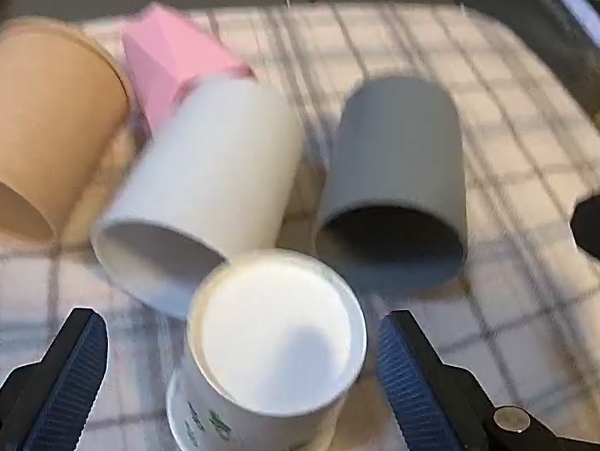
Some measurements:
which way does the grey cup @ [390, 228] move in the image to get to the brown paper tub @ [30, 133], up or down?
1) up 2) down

1

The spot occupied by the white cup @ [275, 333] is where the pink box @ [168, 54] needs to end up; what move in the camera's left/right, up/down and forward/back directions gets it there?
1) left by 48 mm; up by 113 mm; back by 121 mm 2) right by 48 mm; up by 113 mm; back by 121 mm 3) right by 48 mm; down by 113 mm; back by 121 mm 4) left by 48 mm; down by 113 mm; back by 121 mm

3

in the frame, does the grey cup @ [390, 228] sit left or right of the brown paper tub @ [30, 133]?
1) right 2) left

1

